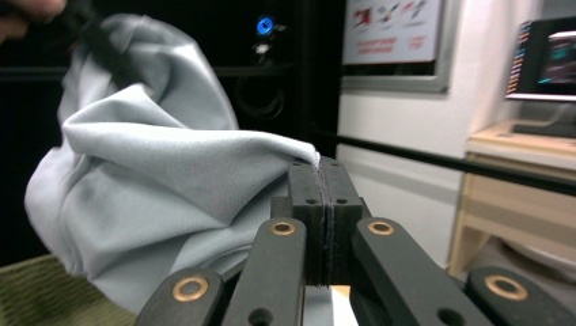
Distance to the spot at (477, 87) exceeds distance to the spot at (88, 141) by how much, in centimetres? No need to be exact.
about 105cm
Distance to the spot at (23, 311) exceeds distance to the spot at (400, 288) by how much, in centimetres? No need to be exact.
about 39cm
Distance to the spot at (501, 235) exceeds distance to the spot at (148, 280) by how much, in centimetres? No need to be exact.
about 112cm
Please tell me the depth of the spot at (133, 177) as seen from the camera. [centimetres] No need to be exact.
about 16cm
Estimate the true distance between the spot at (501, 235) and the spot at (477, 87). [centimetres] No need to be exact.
about 65cm
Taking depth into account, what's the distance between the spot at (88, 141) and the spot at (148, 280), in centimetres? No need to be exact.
about 8cm
